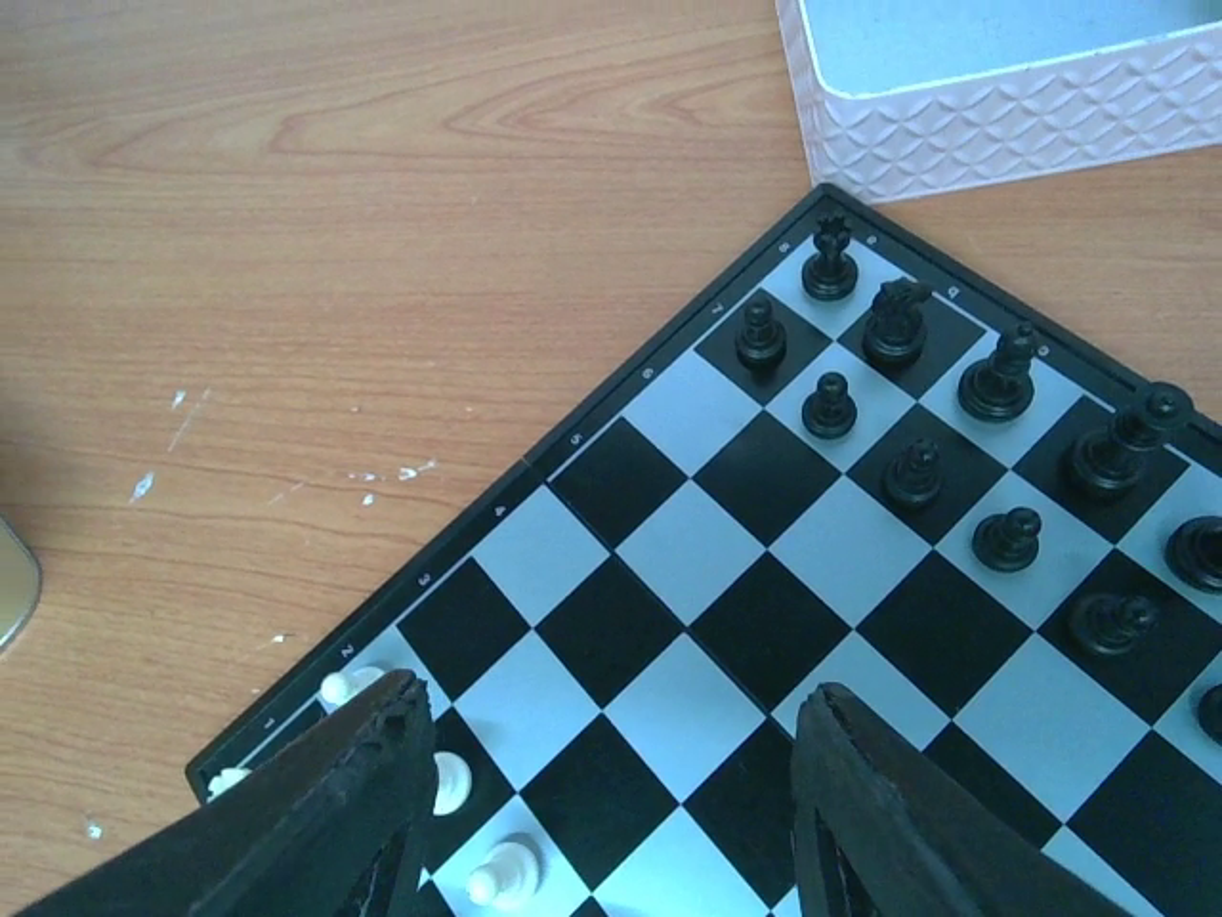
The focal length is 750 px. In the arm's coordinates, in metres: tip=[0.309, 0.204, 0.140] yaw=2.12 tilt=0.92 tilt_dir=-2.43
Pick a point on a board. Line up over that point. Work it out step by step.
Board: pixel (621, 625)
Spot straight below the gripper: (715, 749)
Error right in the image ~ -0.025 m
Error up in the image ~ 0.034 m
Image right, in the arm's axes = (cos(yaw), sin(yaw)) = (cos(2.12), sin(2.12)) = (-0.522, 0.853)
Image up, in the arm's axes = (-sin(yaw), cos(yaw)) = (-0.853, -0.522)
Move = error right * image right + error up * image up = -0.025 * (-0.522, 0.853) + 0.034 * (-0.853, -0.522) = (-0.016, -0.039) m
Target = tip + move = (0.309, 0.204) + (-0.016, -0.039) = (0.293, 0.165) m
Length of the move = sqrt((-0.016)**2 + (-0.039)**2) = 0.042 m
Lined up before the move (within 0.02 m)? 0.042 >= 0.02, so no
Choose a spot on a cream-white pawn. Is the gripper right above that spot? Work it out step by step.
Cream-white pawn: pixel (503, 883)
Spot straight below the gripper: (715, 749)
Error right in the image ~ -0.054 m
Error up in the image ~ -0.031 m
Image right, in the arm's axes = (cos(yaw), sin(yaw)) = (cos(2.12), sin(2.12)) = (-0.522, 0.853)
Image up, in the arm's axes = (-sin(yaw), cos(yaw)) = (-0.853, -0.522)
Move = error right * image right + error up * image up = -0.054 * (-0.522, 0.853) + (-0.031) * (-0.853, -0.522) = (0.055, -0.030) m
Target = tip + move = (0.309, 0.204) + (0.055, -0.030) = (0.364, 0.174) m
Length of the move = sqrt(0.055**2 + (-0.030)**2) = 0.063 m
Lined up (within 0.02 m)? 0.063 >= 0.02, so no
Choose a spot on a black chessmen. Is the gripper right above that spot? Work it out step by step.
Black chessmen: pixel (995, 386)
Spot straight below the gripper: (715, 749)
Error right in the image ~ 0.084 m
Error up in the image ~ 0.093 m
Image right, in the arm's axes = (cos(yaw), sin(yaw)) = (cos(2.12), sin(2.12)) = (-0.522, 0.853)
Image up, in the arm's axes = (-sin(yaw), cos(yaw)) = (-0.853, -0.522)
Move = error right * image right + error up * image up = 0.084 * (-0.522, 0.853) + 0.093 * (-0.853, -0.522) = (-0.123, 0.023) m
Target = tip + move = (0.309, 0.204) + (-0.123, 0.023) = (0.186, 0.227) m
Length of the move = sqrt((-0.123)**2 + 0.023**2) = 0.125 m
Lined up (within 0.02 m)? 0.125 >= 0.02, so no
